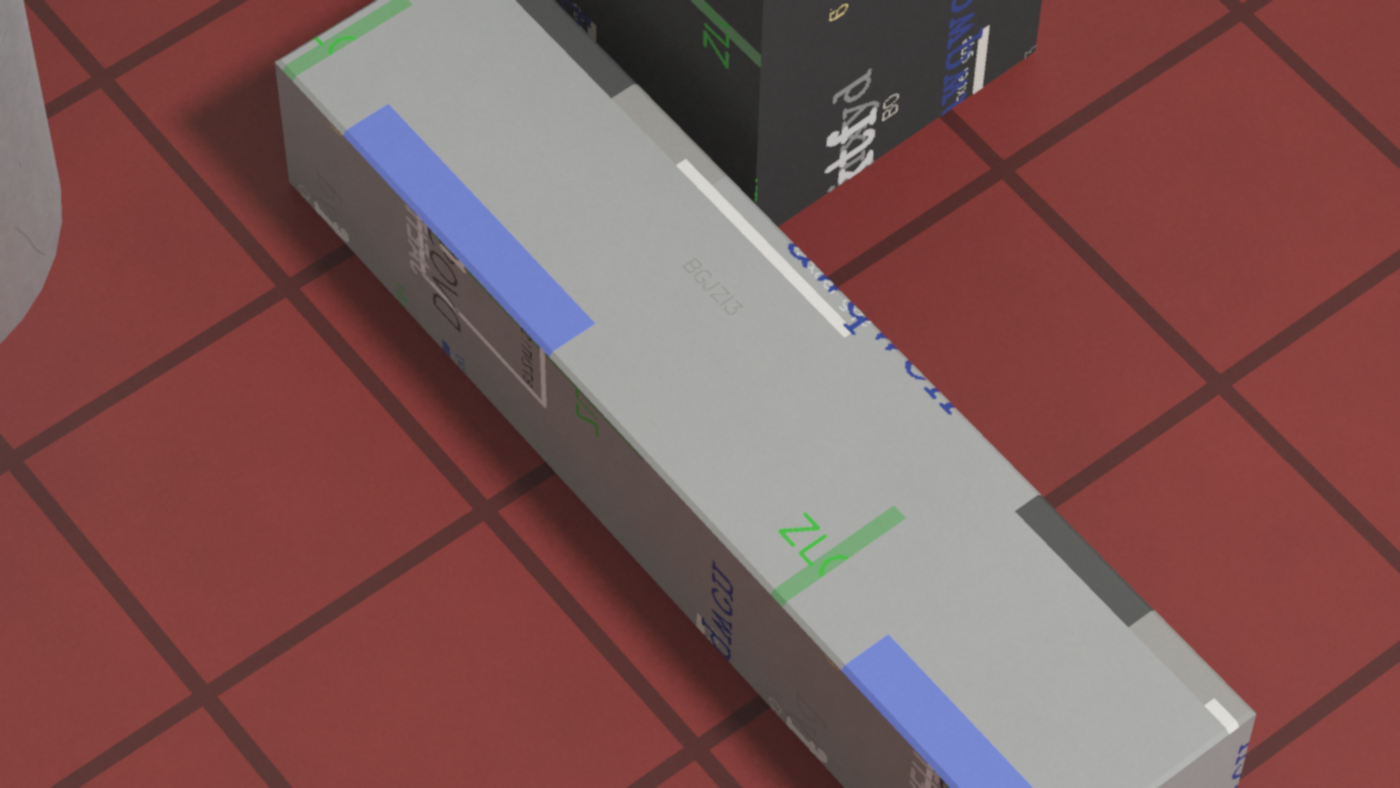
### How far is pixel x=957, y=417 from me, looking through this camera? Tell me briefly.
Its depth is about 26.2 inches.

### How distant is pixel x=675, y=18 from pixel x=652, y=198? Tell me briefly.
About 1.3 inches apart.

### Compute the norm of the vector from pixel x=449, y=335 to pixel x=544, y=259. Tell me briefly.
roughly 1.3 inches

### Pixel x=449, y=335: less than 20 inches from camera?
No

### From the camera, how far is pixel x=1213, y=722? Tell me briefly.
Pixel x=1213, y=722 sits about 25.1 inches away.

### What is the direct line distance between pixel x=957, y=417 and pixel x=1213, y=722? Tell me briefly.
It's about 2.6 inches.

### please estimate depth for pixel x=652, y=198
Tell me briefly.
About 27.1 inches from the camera.

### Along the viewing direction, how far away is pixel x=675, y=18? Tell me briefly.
Somewhere near 27.5 inches.

